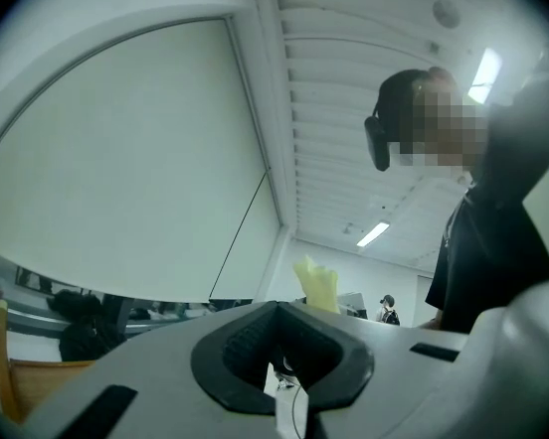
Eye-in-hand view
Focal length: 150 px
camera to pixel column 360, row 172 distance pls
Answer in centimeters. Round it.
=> Estimated at 199 centimeters.
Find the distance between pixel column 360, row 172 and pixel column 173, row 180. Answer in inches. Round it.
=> It's about 89 inches.
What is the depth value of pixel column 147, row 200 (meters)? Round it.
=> 0.64 meters from the camera.
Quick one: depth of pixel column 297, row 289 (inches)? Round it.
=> About 134 inches.
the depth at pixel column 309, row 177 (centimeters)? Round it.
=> About 244 centimeters from the camera.
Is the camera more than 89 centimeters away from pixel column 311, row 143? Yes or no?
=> yes
